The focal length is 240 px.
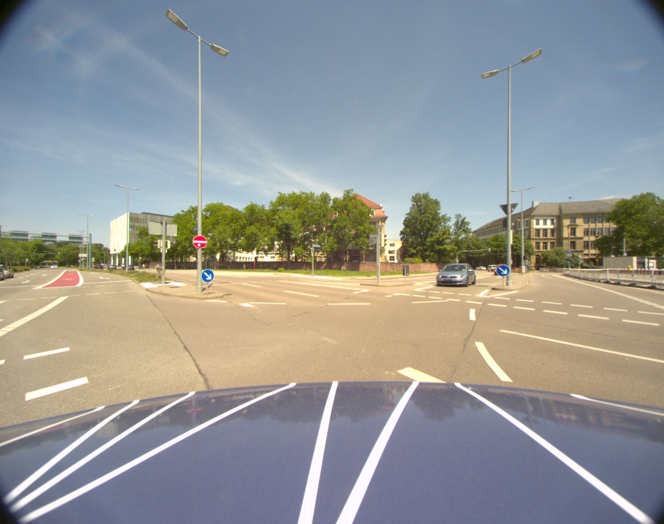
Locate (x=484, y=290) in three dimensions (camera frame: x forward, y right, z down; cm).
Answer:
(1278, 830, 153)

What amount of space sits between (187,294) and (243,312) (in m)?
5.73

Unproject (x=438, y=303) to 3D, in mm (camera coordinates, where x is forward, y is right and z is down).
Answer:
(8847, 4011, 1542)

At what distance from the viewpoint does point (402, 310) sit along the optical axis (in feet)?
25.0

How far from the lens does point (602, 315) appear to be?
6.63m

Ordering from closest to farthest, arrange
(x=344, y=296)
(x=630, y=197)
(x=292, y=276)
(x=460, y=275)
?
(x=344, y=296) → (x=460, y=275) → (x=292, y=276) → (x=630, y=197)

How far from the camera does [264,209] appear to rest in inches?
2287

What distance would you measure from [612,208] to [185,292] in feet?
338

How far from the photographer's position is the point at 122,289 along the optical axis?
15.5 m

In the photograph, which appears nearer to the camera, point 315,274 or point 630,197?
point 315,274

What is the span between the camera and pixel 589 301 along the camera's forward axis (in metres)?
9.02

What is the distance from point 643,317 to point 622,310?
1015mm

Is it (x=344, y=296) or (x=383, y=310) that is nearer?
(x=383, y=310)

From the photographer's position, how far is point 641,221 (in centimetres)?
5911

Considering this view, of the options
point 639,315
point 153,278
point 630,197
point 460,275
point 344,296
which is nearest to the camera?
point 639,315

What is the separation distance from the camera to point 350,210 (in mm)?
52313

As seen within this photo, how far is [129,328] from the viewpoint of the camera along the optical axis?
20.7ft

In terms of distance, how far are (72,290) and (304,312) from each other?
58.8 ft

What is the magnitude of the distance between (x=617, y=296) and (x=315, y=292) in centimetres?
1403

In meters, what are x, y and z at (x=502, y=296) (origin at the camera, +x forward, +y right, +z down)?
(10.39, 7.52, 1.51)

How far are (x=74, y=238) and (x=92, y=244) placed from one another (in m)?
2.84

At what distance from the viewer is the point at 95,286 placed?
17.8 m

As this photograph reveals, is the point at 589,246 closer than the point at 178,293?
No
